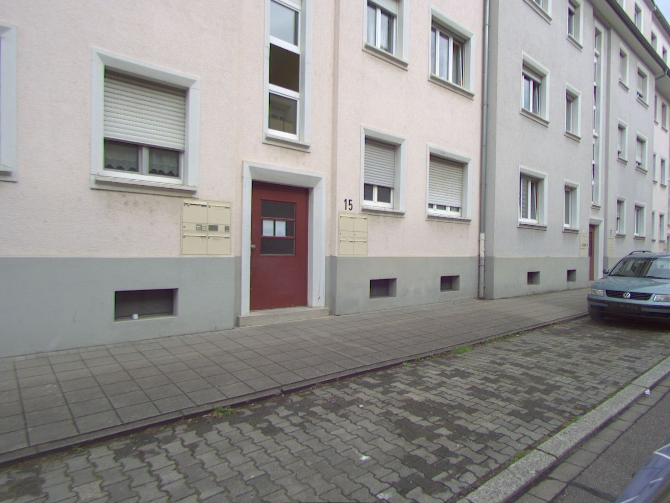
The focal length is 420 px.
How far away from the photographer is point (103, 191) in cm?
524

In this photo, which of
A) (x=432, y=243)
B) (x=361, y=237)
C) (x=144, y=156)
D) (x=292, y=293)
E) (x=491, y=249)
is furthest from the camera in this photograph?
(x=491, y=249)

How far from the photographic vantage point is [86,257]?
509 centimetres

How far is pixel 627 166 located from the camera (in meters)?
17.9

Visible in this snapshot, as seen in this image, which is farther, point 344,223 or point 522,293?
point 522,293

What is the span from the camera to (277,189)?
7296mm

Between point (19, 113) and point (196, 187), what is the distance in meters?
2.13

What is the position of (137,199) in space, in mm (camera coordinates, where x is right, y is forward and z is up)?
(-2638, 5517, 663)

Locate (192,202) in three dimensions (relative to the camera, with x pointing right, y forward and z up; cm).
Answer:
(-207, 601, 69)

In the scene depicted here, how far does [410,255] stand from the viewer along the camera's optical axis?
909 cm

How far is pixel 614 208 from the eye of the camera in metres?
16.8

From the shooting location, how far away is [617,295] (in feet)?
26.9

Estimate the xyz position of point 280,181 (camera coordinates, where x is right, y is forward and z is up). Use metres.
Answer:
(-0.94, 7.18, 1.17)

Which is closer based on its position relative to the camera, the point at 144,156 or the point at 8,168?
the point at 8,168

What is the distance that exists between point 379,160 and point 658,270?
7.69m

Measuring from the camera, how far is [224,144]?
6.29 m

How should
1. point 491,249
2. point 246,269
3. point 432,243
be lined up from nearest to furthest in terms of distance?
point 246,269 → point 432,243 → point 491,249

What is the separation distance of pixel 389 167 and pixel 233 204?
3881mm

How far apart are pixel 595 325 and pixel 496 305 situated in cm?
198

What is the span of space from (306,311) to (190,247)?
7.72ft

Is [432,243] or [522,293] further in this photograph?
[522,293]

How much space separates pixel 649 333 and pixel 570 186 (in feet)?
26.5

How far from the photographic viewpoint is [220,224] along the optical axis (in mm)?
6254
